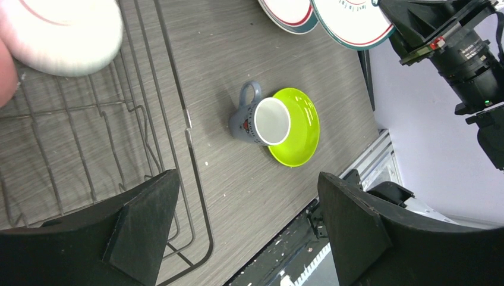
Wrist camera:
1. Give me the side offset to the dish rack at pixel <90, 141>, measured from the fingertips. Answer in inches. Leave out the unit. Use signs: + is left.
8
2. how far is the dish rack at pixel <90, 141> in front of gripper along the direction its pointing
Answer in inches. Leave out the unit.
5
